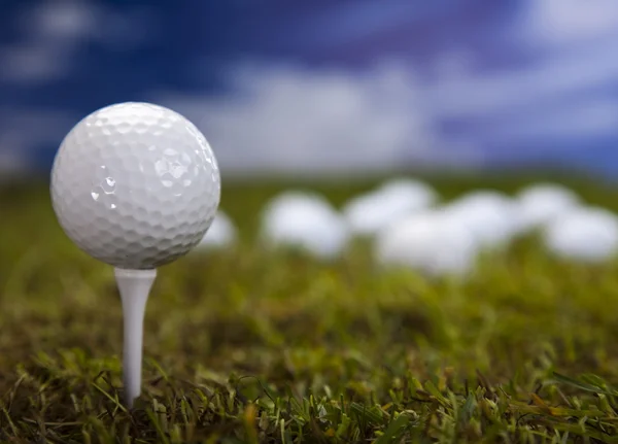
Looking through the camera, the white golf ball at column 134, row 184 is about 238 millimetres away.
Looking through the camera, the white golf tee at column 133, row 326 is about 246 millimetres away.
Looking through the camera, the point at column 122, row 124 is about 244 millimetres away.
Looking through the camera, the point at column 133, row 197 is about 239 millimetres away.
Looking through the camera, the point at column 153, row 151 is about 240 millimetres away.
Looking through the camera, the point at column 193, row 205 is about 246 millimetres away.
